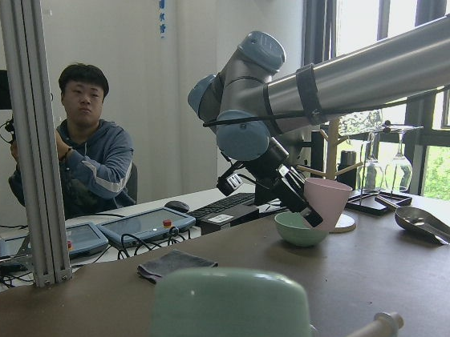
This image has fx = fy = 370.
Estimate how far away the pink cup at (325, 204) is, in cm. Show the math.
Actual span: about 7.0 cm
Edge pixels: (304, 195), (341, 211)
Span in pixels = sqrt((341 - 304)^2 + (211 - 195)^2) = 40 px
Distance from the camera = focal length * actual span / span in pixels = 370 * 7.0 / 40 = 64.8 cm
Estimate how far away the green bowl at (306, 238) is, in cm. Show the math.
Actual span: about 12.6 cm
Edge pixels: (275, 215), (317, 243)
Span in pixels = sqrt((317 - 275)^2 + (243 - 215)^2) = 50 px
Distance from the camera = focal length * actual span / span in pixels = 370 * 12.6 / 50 = 93.2 cm
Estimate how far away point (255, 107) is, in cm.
56.5
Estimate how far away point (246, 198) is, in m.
1.577
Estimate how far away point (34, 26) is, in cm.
62.8
